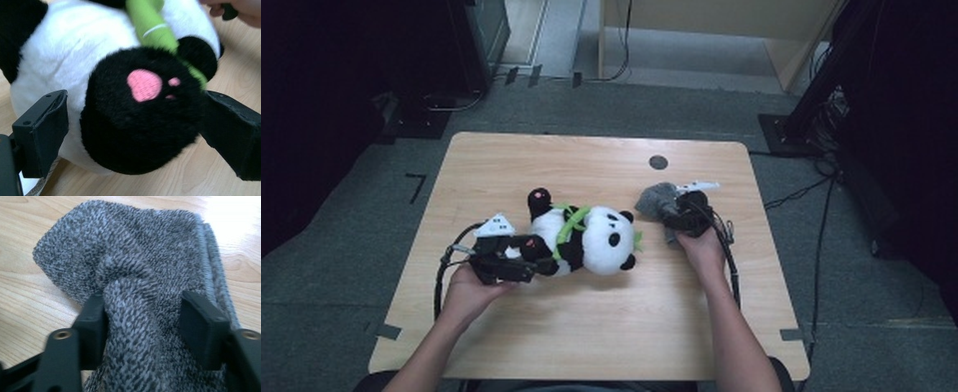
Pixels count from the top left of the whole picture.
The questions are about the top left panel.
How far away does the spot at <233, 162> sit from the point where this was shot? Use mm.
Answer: Depth: 80 millimeters.
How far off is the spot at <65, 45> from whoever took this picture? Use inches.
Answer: Depth: 5 inches.
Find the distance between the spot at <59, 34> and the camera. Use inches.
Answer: Close to 5 inches.
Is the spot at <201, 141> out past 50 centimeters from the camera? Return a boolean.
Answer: false
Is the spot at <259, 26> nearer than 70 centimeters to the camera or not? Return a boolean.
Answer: true
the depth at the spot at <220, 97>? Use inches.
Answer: It's 4 inches away.
